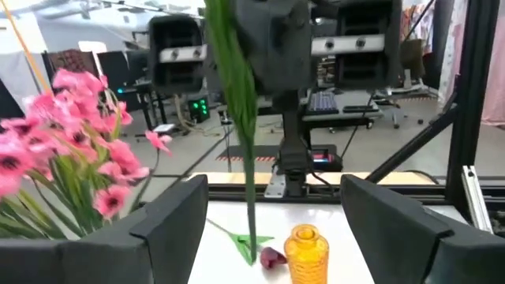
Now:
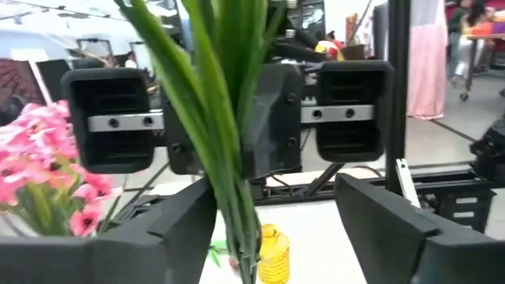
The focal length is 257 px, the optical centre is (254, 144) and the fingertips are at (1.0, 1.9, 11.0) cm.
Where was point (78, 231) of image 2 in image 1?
[102, 211]
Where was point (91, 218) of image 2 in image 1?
[117, 199]
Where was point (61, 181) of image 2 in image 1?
[86, 155]
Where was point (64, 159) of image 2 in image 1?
[91, 131]
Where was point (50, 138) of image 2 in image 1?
[78, 108]
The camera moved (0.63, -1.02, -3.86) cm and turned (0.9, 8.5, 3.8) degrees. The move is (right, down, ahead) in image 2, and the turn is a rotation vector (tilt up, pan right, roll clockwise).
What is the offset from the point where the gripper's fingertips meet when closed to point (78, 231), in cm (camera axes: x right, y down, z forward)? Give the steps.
Match in image 1: (102, 211)
Lens distortion: small
With the camera's turn undone = (102, 211) rotated by (-0.9, -8.5, -3.8) degrees = (50, 235)
Parallax in x = 50 − 78 = -28 px
Pixels from centre = 50 − 254 = -204 px
Depth = (focal length × move right − pixels from centre × move ahead) ÷ parallax = (257 × 0.63 − (-204) × (-3.86)) ÷ (-28) = (161.91 − 787.44) ÷ (-28) = -625.53 ÷ (-28) = 22.3 cm
Right of the camera ≈ -15.5 cm
Down from the camera ≈ 7.7 cm
Offset = (right, down, depth) − fingertips = (-15.5, 7.7, 22.3) − (1.0, 1.9, 11.0) = (-16.5, 5.8, 11.3) cm
Between the fingers? no
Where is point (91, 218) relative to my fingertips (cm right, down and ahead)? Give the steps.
Match in image 1: (117, 199)
Lens distortion: small
With the camera's turn undone = (117, 199) rotated by (-0.9, -8.5, -3.8) degrees = (67, 220)
Parallax in x = 67 − 91 = -24 px
Pixels from centre = 67 − 254 = -187 px
Depth = (focal length × move right − pixels from centre × move ahead) ÷ parallax = (257 × 0.63 − (-187) × (-3.86)) ÷ (-24) = (161.91 − 721.82) ÷ (-24) = -559.91 ÷ (-24) = 23.3 cm
Right of the camera ≈ -14.9 cm
Down from the camera ≈ 6.8 cm
Offset = (right, down, depth) − fingertips = (-14.9, 6.8, 23.3) − (1.0, 1.9, 11.0) = (-15.9, 4.9, 12.3) cm
Between the fingers? no
